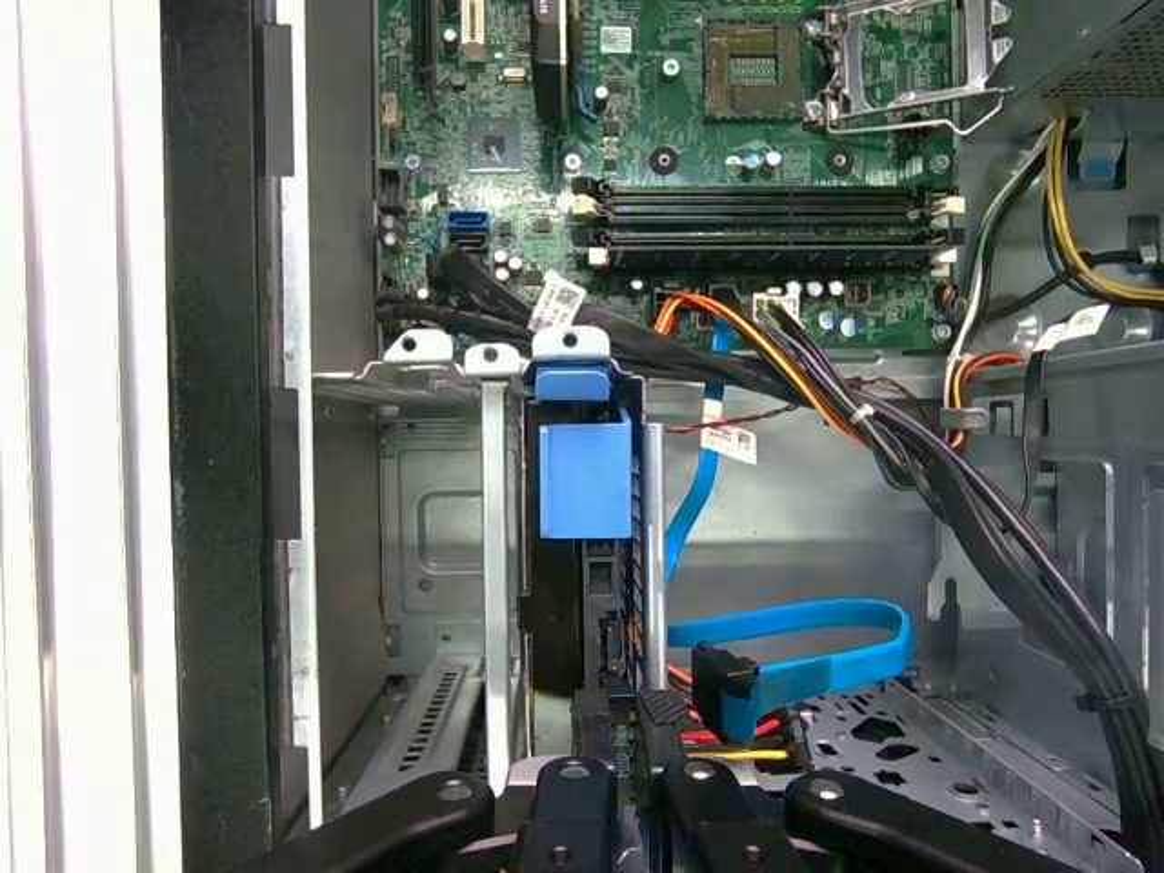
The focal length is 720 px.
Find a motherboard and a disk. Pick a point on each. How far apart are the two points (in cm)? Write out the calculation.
Motherboard: pixel (730, 110), depth ≈ 30.7 cm
Disk: pixel (584, 477), depth ≈ 16.6 cm
Gap across the image ≈ 16.4 cm
Depth gap = 30.7 − 16.6 = 14.1 cm
Total distance = √(gap across the image² + depth gap²) = √(16.4² + 14.1²) = 21.6 cm
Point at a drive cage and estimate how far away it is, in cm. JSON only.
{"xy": [497, 546], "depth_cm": 16.8}
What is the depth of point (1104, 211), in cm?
32.3
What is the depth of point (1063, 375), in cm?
24.4
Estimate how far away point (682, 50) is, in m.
0.31
